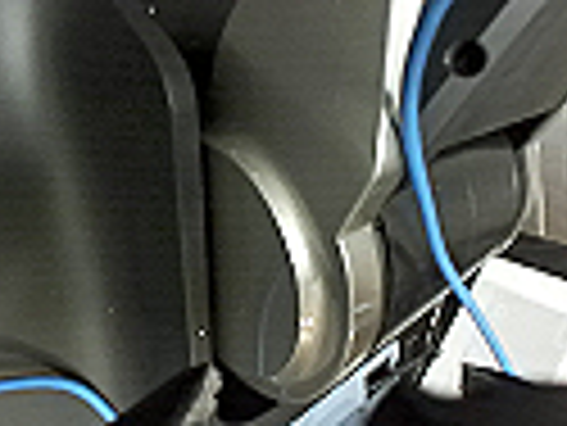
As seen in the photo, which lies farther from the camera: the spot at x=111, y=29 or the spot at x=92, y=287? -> It's the spot at x=92, y=287.
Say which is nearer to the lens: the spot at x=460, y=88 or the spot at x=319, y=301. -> Should be the spot at x=460, y=88.
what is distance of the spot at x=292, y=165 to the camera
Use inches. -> About 5.0 in from the camera.
